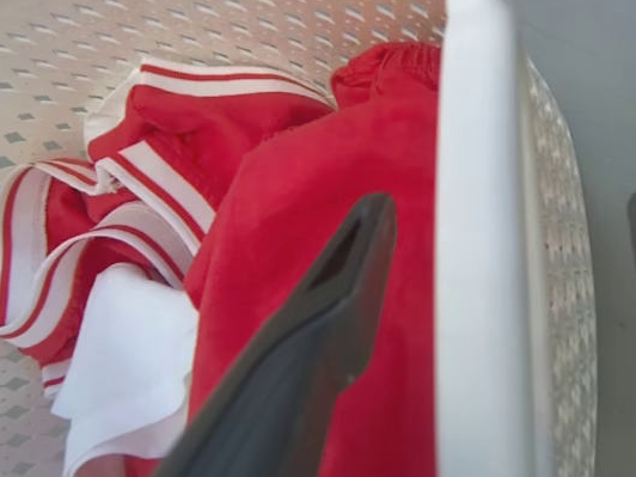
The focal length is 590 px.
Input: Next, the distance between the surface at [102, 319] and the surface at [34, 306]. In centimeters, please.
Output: around 3.1 cm
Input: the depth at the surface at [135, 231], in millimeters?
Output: around 222 mm
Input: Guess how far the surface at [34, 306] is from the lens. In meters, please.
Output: around 0.245 m
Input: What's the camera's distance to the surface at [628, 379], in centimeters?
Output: around 17.3 cm
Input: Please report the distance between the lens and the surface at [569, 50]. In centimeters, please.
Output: around 18.3 cm
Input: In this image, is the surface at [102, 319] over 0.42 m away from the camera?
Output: no
